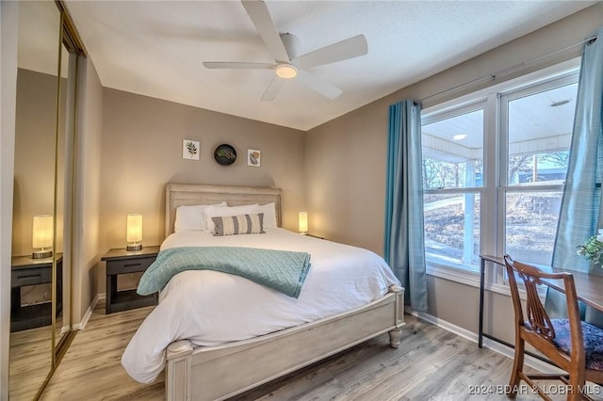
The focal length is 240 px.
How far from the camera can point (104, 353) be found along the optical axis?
1.95 m

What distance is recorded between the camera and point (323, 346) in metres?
1.73

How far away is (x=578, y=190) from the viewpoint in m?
1.62

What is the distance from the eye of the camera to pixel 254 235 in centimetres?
301

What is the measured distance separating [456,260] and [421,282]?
42cm

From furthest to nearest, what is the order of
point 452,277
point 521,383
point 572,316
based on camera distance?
point 452,277 → point 521,383 → point 572,316

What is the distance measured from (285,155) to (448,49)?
9.17 ft

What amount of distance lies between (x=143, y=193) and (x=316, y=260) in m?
2.64

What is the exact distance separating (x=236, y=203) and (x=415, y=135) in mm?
2621

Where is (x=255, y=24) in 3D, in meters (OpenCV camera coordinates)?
(-0.30, -1.15, 1.59)

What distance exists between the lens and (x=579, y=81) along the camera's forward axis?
65.0 inches

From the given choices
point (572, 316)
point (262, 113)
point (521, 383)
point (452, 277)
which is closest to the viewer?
point (572, 316)

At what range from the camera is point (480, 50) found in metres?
2.16

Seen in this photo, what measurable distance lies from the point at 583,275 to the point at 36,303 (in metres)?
3.41

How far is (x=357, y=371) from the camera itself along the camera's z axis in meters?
1.80

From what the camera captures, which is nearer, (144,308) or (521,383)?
(521,383)

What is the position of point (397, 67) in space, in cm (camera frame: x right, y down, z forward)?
(97, -135, 245)

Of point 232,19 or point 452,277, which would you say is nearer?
point 232,19

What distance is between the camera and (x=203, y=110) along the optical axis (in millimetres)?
3596

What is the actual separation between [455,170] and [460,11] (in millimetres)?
1371

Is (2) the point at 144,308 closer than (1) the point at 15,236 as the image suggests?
No

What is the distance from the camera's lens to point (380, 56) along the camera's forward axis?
2.28 m

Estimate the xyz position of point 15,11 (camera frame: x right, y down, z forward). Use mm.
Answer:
(-1347, -890, 1143)
